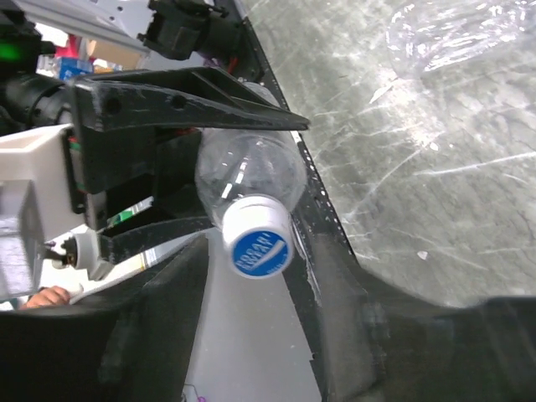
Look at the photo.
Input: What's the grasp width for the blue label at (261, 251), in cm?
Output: 2.3
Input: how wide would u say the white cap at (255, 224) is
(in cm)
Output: 2.8
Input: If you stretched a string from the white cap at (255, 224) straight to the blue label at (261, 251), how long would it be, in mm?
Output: 12
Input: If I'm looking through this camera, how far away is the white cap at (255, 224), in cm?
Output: 13.3
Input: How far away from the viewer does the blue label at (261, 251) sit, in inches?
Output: 5.4
